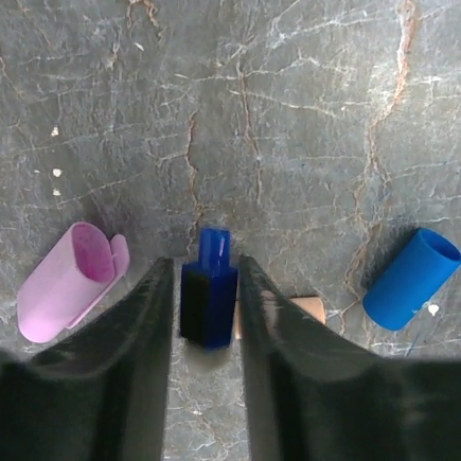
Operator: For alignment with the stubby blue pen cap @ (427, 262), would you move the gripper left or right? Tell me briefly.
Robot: Relative to my fingers, the stubby blue pen cap @ (427, 262) is on my right.
